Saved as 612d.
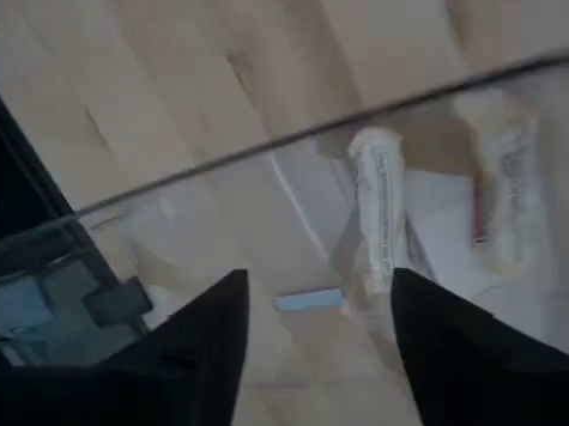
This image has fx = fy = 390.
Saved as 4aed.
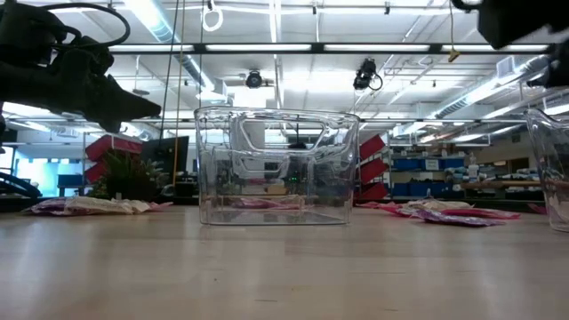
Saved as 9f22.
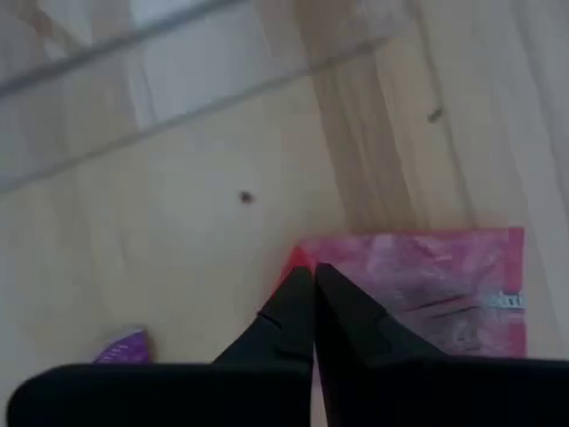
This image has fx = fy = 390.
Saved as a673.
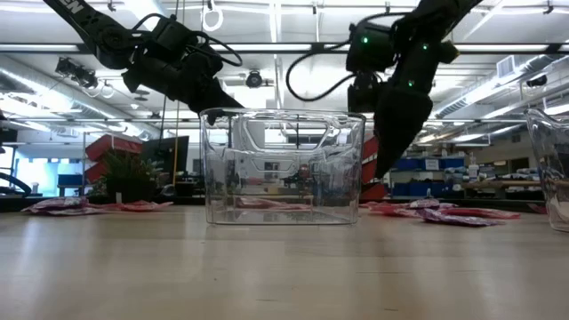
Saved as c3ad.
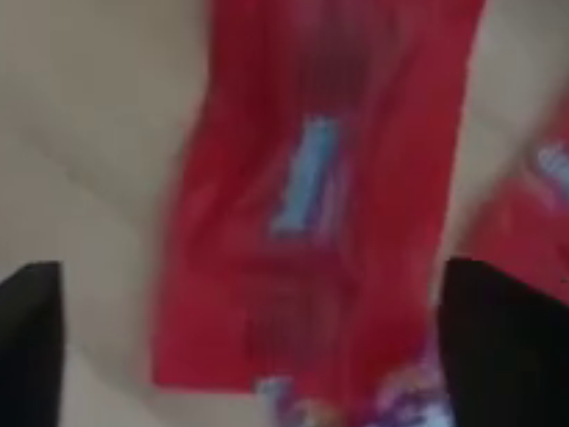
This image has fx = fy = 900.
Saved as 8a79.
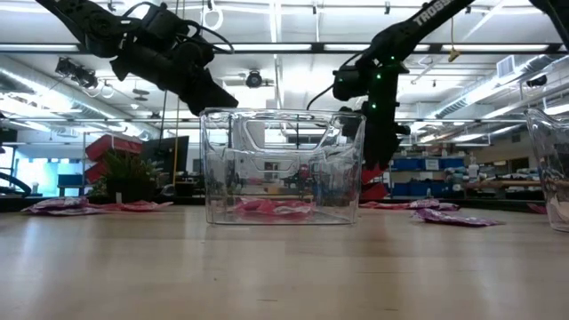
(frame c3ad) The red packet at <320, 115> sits 7.5 inches from the camera.
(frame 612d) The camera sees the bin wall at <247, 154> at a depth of 8.0 inches.
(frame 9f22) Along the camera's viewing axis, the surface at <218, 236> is 6.6 inches out.
